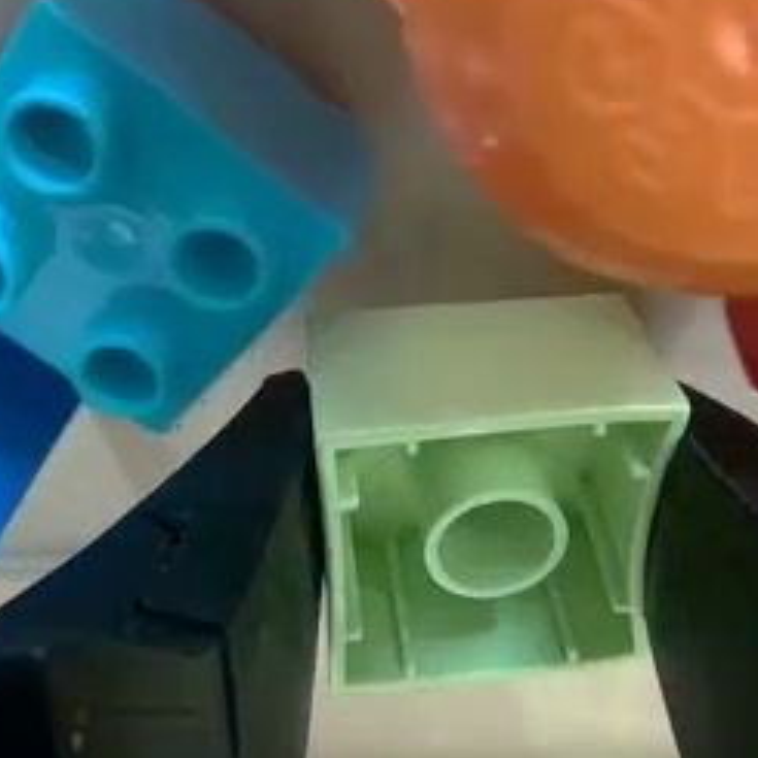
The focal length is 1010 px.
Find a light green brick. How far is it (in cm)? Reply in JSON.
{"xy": [499, 403], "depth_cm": 8.8}
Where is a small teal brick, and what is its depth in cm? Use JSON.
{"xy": [140, 199], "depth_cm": 8.8}
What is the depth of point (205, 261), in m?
0.090
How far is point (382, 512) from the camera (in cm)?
9.6
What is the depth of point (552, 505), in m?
0.091
